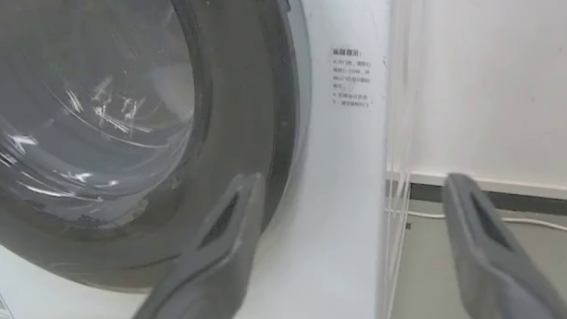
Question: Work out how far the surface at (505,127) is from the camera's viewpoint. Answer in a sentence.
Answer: I'd say 840mm.

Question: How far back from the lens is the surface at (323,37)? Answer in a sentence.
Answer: It's about 336mm away.

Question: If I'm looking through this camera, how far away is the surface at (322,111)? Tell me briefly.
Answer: Estimated at 364mm.

